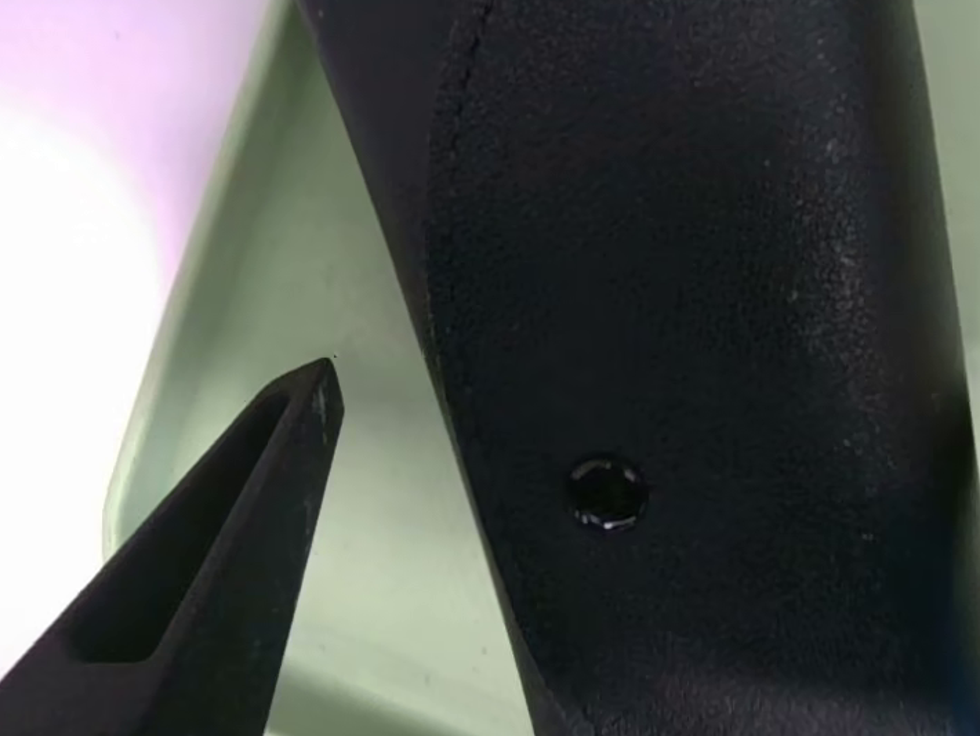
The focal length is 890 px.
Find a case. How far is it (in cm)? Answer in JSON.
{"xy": [681, 263], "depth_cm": 10.0}
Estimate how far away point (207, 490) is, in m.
0.095
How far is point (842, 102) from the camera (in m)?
0.095
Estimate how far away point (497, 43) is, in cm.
9.6
